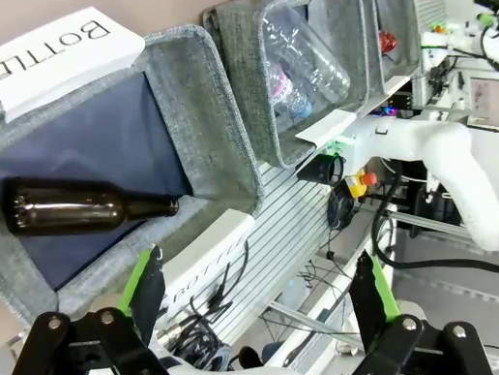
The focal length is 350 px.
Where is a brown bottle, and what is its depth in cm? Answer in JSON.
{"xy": [40, 207], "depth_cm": 28.1}
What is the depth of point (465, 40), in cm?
142.6
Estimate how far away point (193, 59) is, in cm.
35.3
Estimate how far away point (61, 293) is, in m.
0.34
